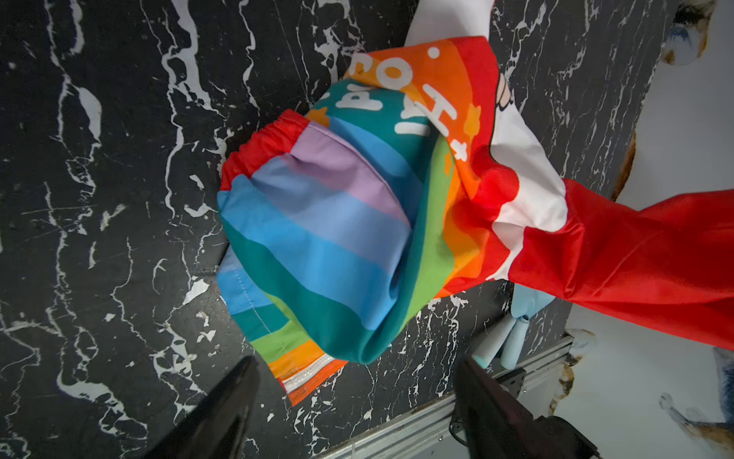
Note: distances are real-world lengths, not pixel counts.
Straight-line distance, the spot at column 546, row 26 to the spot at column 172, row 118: 0.395 m.
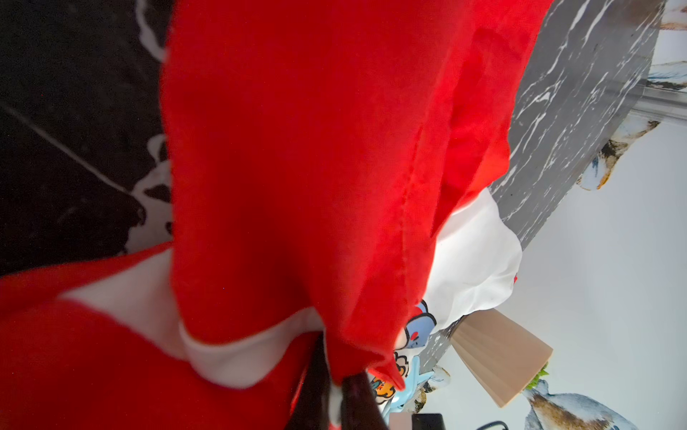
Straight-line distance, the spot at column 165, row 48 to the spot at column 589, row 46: 0.265 m.
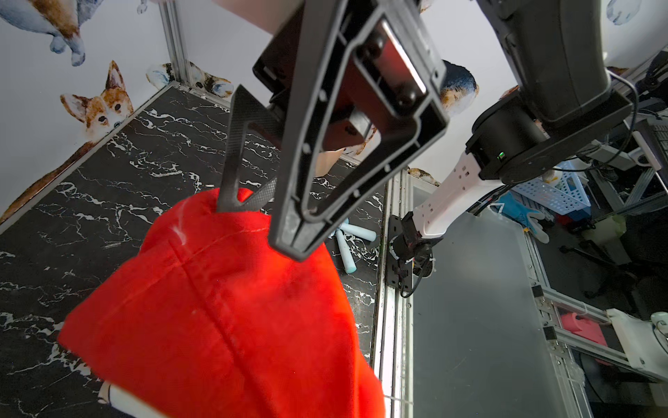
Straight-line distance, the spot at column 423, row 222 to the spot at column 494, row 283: 0.408 m.
